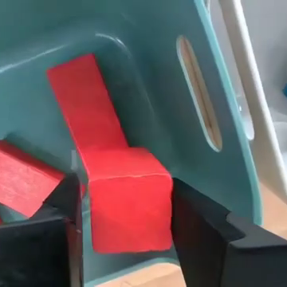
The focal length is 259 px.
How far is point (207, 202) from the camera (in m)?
0.078
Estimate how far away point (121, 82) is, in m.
0.156
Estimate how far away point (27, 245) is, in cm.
4.1
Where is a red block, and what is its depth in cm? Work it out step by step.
Pixel: (128, 200)
Edge pixels: (90, 202), (171, 197)
Apparent size = √((171 − 90)² + (202 − 197)²) = 81 px
Real size ≈ 2.8 cm
Depth = focal length × real size ÷ apparent size = 259 × 2.8 ÷ 81 = 9.0 cm
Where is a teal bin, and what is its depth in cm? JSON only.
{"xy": [216, 76], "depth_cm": 8.5}
